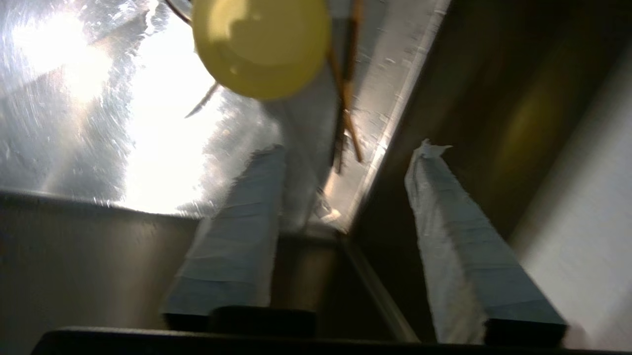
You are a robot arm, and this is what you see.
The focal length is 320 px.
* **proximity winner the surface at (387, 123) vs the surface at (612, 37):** the surface at (612, 37)
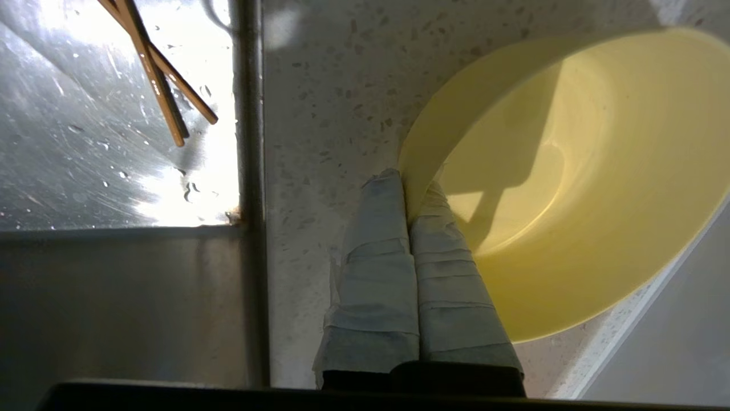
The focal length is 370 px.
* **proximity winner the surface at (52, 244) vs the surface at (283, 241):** the surface at (283, 241)
